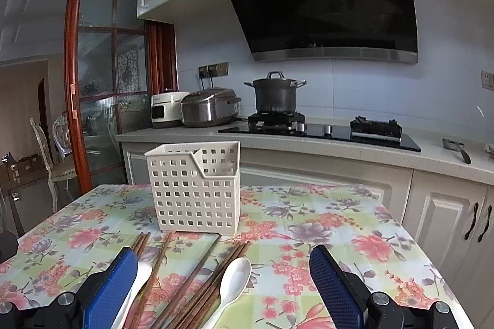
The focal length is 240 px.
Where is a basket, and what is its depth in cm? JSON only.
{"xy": [195, 179], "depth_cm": 37.8}
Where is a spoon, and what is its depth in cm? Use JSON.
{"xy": [236, 277], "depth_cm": 28.9}
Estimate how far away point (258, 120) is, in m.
1.052
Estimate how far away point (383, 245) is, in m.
0.333
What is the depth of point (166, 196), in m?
0.397
